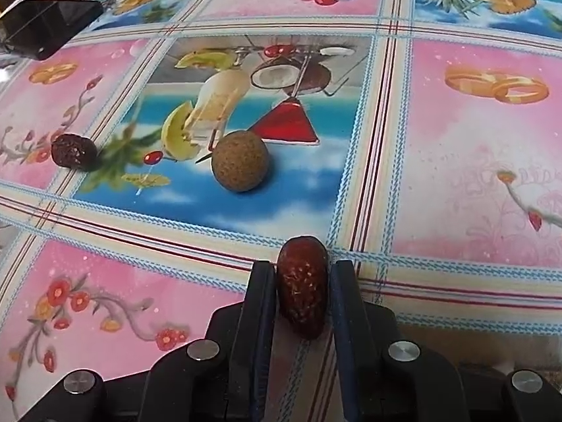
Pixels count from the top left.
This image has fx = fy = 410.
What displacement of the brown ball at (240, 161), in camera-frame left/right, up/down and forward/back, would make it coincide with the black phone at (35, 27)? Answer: 21.6 cm to the left, 12.5 cm up, 14.8 cm forward
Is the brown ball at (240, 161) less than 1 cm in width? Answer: no
